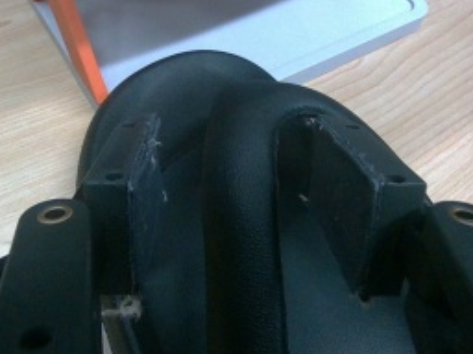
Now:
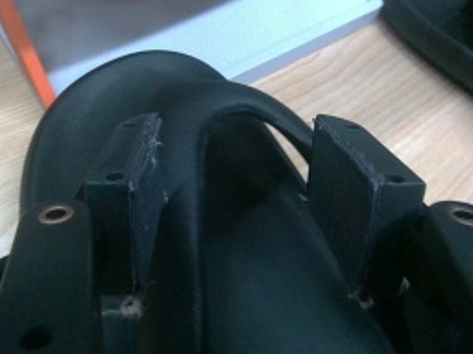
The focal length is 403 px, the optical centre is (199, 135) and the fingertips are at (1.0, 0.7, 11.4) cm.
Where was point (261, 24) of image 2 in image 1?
[305, 29]
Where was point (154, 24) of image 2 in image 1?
[201, 25]
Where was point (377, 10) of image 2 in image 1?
[420, 18]
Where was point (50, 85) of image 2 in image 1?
[103, 80]
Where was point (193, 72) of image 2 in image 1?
[244, 73]
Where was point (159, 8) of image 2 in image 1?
[205, 8]
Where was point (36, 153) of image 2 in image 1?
[92, 146]
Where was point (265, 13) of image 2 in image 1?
[309, 18]
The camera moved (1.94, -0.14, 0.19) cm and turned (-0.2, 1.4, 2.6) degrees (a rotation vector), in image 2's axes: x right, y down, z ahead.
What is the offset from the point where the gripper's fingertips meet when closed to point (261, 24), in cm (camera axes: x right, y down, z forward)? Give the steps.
Match in image 1: (305, 29)
Lens distortion: small
Corrected for the turn = (305, 29) rotated by (0.2, -1.4, -2.6) degrees = (290, 24)
Shift in x = 290 - 261 = 29 px
Pixels from centre = 290 - 199 = 91 px
Depth = (focal length * move right - pixels from centre * move ahead) / shift = (403 * 1.94 - 91 * 0.19) / 29 = (781.82 - 17.29) / 29 = 764.53 / 29 = 26.4 cm
Right of the camera = (x - centre x) * depth / focal length = (261 - 199) * 26.4 / 403 = 4.1 cm
Down from the camera = (y - centre y) * depth / focal length = (24 - 135) * 26.4 / 403 = -7.3 cm
Offset = (right, down, depth) - fingertips = (4.1, -7.3, 26.4) - (1.0, 0.7, 11.4) = (3.1, -8.0, 15.0) cm
Between the fingers? no
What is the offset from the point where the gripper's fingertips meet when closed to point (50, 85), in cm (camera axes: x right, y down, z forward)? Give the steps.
Match in image 1: (103, 80)
Lens distortion: small
Corrected for the turn = (103, 80) rotated by (0.2, -1.4, -2.6) degrees = (90, 83)
Shift in x = 90 - 50 = 40 px
Pixels from centre = 90 - 199 = -109 px
Depth = (focal length * move right - pixels from centre * move ahead) / shift = (403 * 1.94 - (-109) * 0.19) / 40 = (781.82 - (-20.71)) / 40 = 802.53 / 40 = 20.1 cm
Right of the camera = (x - centre x) * depth / focal length = (50 - 199) * 20.1 / 403 = -7.4 cm
Down from the camera = (y - centre y) * depth / focal length = (85 - 135) * 20.1 / 403 = -2.5 cm
Offset = (right, down, depth) - fingertips = (-7.4, -2.5, 20.1) - (1.0, 0.7, 11.4) = (-8.4, -3.2, 8.7) cm
Between the fingers? no
